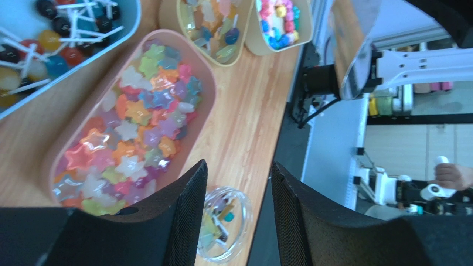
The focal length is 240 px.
* **distance, fingertips to the tan tray at x=213, y=27:** 23 centimetres
* **closest to fingertips between the blue tray at x=20, y=19 and the pink tray at x=130, y=127:** the pink tray
